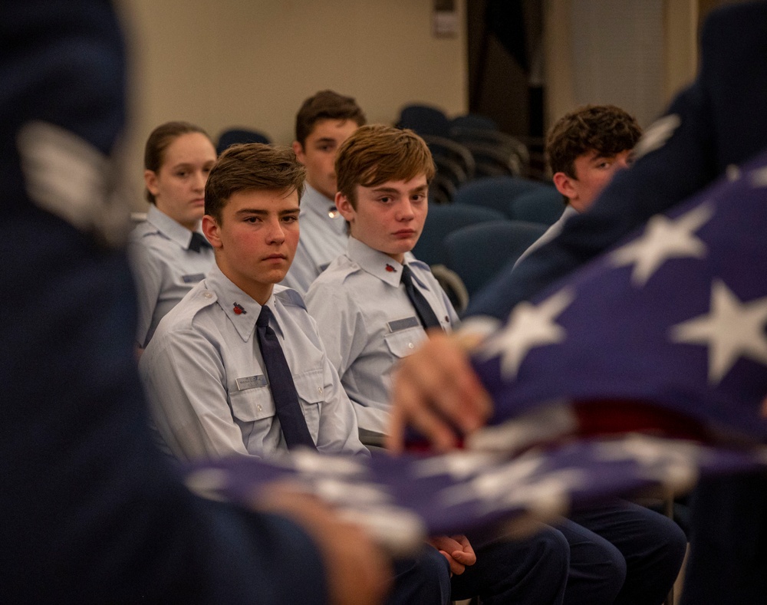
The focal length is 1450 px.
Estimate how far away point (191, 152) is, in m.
3.872
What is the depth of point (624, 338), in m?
1.762
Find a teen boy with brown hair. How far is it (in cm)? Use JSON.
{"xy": [320, 182], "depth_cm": 409.0}
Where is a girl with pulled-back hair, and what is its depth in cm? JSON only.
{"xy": [171, 221], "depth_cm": 377.9}
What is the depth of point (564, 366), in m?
1.772
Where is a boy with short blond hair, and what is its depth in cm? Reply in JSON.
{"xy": [234, 332], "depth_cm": 281.8}
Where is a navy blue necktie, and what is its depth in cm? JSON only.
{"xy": [281, 384], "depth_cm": 280.6}
